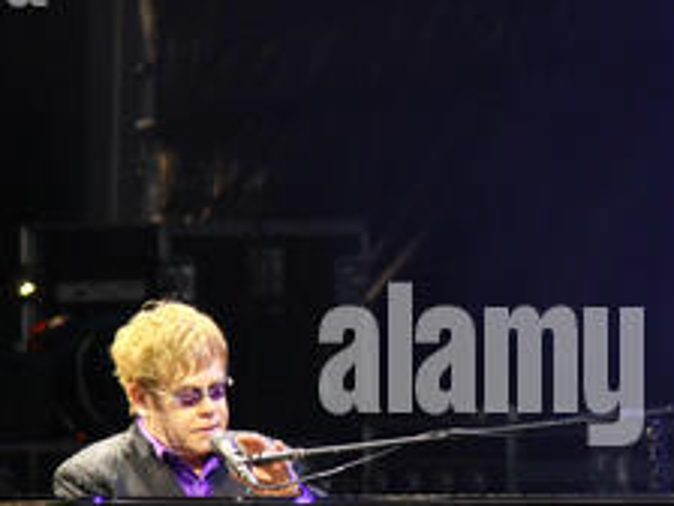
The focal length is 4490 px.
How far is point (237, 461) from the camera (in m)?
10.086
